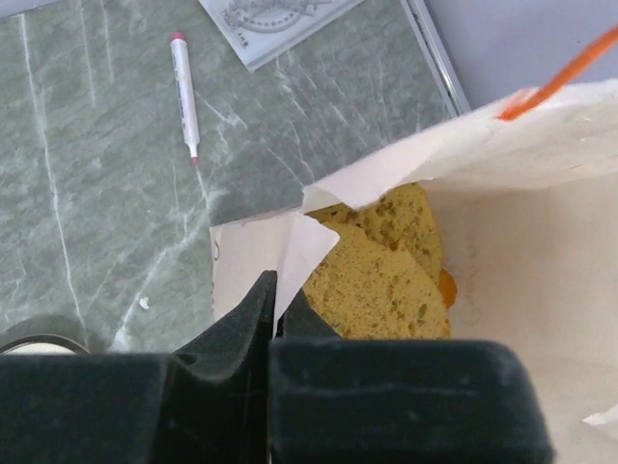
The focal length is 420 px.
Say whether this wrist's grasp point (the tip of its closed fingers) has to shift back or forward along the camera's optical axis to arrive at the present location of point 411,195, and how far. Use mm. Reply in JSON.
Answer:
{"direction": "forward", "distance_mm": 93}

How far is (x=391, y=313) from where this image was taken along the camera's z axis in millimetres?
216

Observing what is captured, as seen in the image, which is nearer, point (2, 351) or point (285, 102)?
point (2, 351)

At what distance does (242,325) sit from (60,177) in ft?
1.004

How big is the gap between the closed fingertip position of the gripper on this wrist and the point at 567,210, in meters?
0.198

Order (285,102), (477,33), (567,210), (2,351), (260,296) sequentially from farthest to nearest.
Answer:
(477,33), (285,102), (2,351), (567,210), (260,296)

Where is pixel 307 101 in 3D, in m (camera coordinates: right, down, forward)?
(-0.002, -0.121, 0.386)

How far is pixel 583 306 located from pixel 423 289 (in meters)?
0.103

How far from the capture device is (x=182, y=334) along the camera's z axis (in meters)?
0.350

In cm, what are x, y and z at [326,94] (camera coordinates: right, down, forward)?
(1.6, -12.9, 39.2)

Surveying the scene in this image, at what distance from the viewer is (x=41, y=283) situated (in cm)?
32.2

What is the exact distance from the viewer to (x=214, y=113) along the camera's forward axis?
363 mm

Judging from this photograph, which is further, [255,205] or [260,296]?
[255,205]

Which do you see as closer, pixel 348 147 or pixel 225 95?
pixel 225 95

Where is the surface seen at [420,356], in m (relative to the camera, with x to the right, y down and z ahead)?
(0.009, 0.010, 0.034)

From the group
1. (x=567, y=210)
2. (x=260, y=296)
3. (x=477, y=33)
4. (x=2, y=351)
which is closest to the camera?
(x=260, y=296)

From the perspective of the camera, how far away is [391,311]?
0.709 ft

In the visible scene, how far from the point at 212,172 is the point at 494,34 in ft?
0.979

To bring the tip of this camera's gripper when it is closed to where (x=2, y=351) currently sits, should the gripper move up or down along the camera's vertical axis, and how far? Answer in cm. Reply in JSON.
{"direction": "down", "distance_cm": 7.3}

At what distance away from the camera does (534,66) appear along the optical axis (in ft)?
1.258

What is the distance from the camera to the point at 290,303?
0.359 ft

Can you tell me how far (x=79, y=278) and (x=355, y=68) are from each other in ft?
1.012

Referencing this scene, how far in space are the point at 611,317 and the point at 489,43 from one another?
0.961 feet

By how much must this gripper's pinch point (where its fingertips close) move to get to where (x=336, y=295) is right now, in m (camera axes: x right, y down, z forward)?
(0.023, 0.012, 0.053)

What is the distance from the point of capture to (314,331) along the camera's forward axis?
8.9 centimetres

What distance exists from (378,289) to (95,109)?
0.907 ft

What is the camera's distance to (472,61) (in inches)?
17.37
